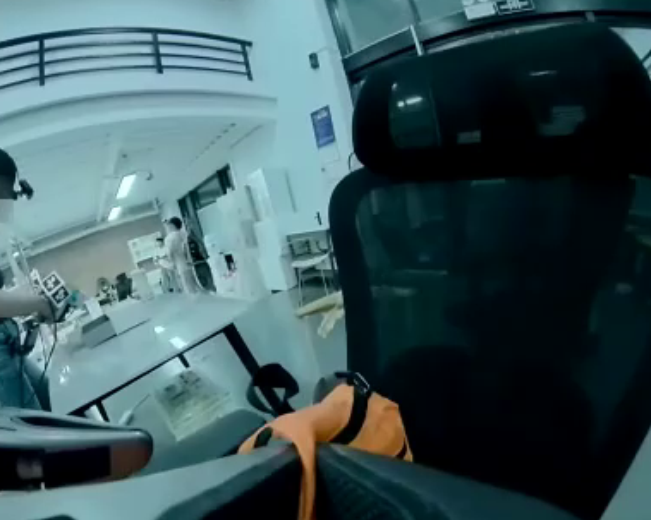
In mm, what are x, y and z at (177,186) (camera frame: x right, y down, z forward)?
(-3315, -1801, 5493)

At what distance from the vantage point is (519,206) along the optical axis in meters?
0.261

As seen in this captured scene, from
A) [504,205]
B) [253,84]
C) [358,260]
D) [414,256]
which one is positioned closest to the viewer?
[504,205]

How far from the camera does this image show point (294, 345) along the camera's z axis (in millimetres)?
2022

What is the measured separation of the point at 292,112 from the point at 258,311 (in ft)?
8.613

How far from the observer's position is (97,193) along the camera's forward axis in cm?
402.8

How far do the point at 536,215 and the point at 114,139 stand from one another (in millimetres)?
4144

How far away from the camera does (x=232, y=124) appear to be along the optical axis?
142.67 inches

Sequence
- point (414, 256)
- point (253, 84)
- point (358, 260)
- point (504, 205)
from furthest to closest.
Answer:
point (253, 84) → point (358, 260) → point (414, 256) → point (504, 205)

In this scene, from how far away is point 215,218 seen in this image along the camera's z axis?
516.0 centimetres

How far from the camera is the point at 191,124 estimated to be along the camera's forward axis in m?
2.975

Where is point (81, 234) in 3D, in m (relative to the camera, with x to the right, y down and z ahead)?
(-4.786, -0.761, 4.045)

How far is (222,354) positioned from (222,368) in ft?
0.890

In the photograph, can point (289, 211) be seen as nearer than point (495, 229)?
No

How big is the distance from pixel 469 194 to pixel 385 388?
0.297m

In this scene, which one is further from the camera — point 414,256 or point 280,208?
point 280,208

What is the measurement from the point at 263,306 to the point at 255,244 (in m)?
0.998

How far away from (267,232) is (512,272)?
346.2 centimetres

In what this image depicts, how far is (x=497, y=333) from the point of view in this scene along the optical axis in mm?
273

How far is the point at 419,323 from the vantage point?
33.8cm

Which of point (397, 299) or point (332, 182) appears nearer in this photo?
point (397, 299)

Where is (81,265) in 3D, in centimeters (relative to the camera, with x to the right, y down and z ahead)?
(-477.6, -14.2, 398.2)

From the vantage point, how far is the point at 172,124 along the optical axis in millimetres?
2648
